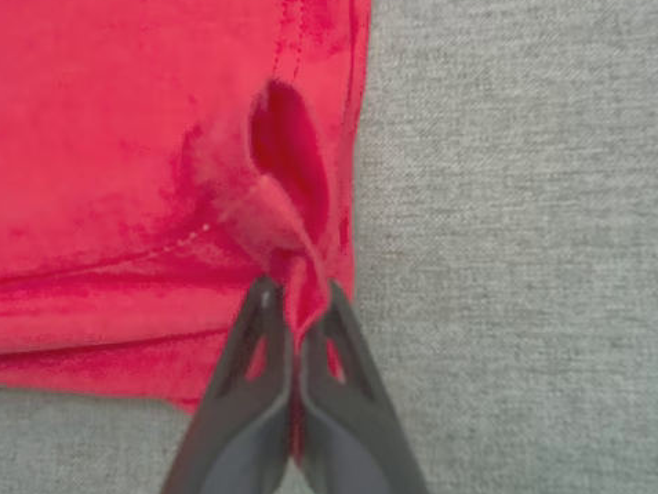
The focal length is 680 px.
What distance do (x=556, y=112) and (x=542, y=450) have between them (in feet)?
0.217

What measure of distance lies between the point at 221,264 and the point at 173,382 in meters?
0.026

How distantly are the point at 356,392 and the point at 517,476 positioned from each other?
0.197 ft

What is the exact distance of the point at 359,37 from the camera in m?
0.150

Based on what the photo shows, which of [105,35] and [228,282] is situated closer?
[228,282]

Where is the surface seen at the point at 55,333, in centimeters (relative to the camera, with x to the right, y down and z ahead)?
(-5.8, 1.8, 14.1)

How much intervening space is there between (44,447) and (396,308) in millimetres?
84

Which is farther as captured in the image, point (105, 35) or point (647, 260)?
point (105, 35)

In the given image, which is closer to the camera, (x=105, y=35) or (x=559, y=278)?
(x=559, y=278)

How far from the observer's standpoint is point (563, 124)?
140 millimetres

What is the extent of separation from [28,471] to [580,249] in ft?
0.414

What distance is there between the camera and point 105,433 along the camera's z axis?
145mm

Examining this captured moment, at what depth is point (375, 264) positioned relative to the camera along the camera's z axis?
141mm

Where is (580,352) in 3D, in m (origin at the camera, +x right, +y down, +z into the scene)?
(0.046, 0.019, 0.130)

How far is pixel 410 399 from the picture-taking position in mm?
134

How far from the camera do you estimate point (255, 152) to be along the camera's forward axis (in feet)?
0.432

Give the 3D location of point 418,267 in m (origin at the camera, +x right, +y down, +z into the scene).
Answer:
(0.018, 0.004, 0.139)

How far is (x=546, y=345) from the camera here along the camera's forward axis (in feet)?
0.432

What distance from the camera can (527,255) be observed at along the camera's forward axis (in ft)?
0.445

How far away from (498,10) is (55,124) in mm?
104

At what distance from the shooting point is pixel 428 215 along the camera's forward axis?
0.141 m
